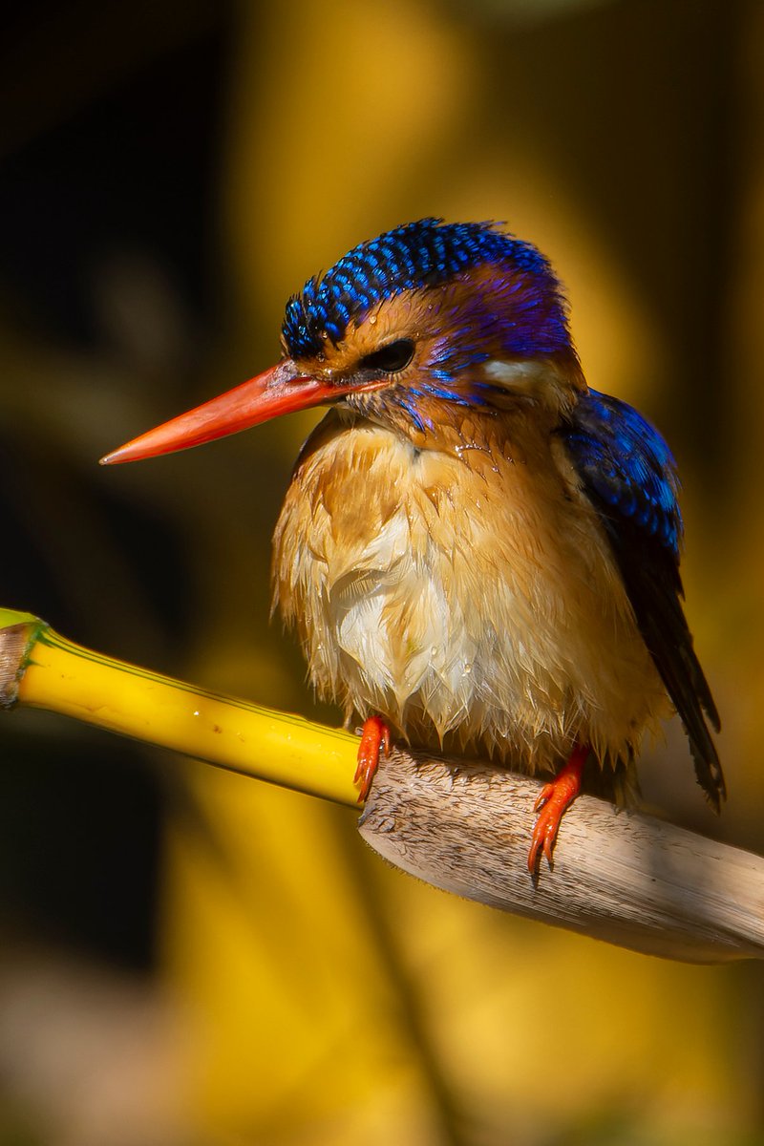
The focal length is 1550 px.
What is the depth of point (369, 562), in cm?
17.7
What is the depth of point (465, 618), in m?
0.175
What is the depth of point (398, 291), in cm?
16.9
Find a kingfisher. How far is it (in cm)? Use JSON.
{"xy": [470, 521], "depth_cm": 17.5}
